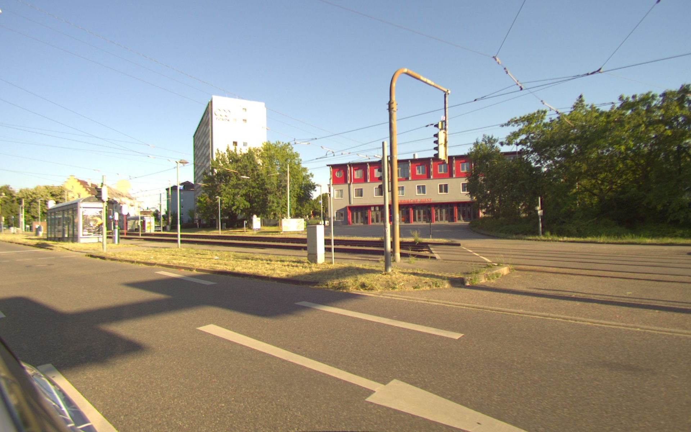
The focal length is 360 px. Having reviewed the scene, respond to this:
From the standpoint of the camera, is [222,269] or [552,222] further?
[552,222]

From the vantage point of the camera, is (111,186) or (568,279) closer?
(568,279)

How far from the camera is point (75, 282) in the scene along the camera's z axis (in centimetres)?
880

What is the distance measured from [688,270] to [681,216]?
90.9ft

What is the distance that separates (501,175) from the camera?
1591 inches

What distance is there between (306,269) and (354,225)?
60.8m

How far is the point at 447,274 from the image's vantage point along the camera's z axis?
28.8ft

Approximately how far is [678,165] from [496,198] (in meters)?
21.9

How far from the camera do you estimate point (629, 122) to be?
2747 centimetres

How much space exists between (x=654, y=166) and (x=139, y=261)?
36.1 meters

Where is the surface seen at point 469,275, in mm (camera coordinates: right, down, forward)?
(3089, 1400, 8584)

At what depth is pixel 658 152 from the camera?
29.3 m

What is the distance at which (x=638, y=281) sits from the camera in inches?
322

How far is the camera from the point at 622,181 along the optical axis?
37.2 meters

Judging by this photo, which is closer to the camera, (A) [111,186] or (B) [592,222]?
(A) [111,186]

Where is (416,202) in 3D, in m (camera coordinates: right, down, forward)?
(14.19, -2.25, 66.62)

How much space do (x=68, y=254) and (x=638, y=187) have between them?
43139 millimetres

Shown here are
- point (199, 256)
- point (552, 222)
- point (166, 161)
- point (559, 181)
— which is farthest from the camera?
point (559, 181)

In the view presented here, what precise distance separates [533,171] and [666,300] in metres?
33.5

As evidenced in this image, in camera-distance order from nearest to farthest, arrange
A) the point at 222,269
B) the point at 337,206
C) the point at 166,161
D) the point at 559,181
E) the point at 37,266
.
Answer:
the point at 222,269, the point at 37,266, the point at 166,161, the point at 559,181, the point at 337,206

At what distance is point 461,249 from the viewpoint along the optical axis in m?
18.5

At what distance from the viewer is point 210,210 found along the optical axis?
236 ft

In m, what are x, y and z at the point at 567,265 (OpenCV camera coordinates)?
(7.06, 1.54, 11.16)
